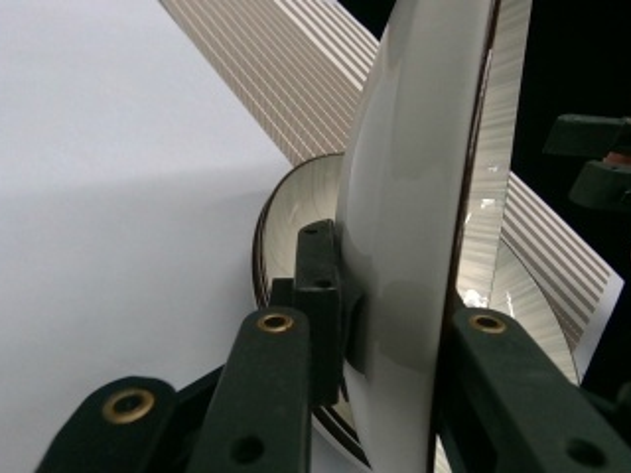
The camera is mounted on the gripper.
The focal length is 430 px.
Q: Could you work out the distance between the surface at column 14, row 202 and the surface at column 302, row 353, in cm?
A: 16.2
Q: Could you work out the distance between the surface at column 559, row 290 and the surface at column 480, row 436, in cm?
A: 33.9
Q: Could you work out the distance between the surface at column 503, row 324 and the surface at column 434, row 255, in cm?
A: 1.9
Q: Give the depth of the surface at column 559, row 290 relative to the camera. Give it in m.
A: 0.353
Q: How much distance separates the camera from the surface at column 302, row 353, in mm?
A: 65
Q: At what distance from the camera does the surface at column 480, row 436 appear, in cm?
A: 6.4
